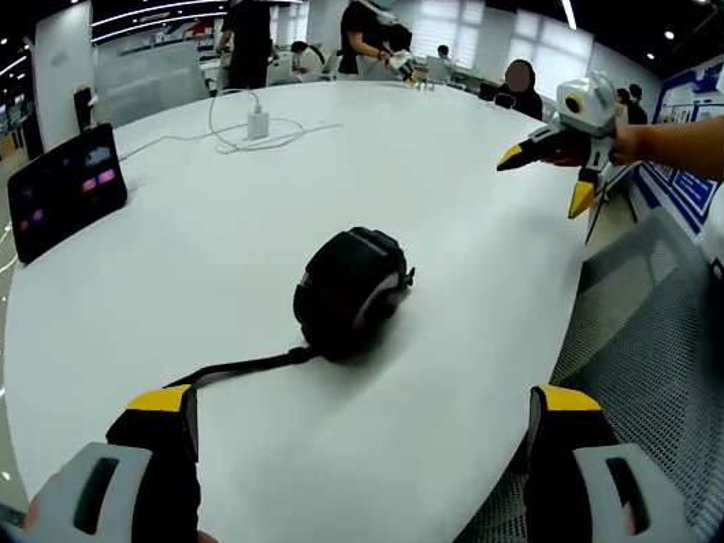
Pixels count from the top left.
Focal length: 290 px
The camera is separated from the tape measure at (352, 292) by 7 inches.
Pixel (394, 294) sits 9 inches from the camera.
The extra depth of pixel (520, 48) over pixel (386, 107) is 97 inches.
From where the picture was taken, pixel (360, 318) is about 7 inches away.
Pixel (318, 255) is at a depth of 7 inches.
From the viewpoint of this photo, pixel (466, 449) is 7 inches away.
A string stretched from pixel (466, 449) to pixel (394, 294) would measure 5 inches.
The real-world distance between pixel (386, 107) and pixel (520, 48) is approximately 192 inches.
